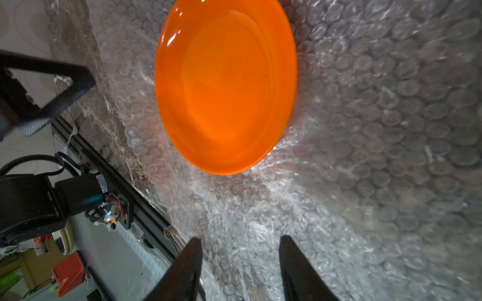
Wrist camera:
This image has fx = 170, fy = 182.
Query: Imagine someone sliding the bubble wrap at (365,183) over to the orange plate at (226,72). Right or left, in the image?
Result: left
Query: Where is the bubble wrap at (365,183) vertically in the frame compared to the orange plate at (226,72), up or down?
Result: down
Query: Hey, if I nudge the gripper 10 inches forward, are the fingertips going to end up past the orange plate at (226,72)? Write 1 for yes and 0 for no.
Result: 1
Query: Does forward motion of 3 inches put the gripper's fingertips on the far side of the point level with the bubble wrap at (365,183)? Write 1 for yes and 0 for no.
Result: 1
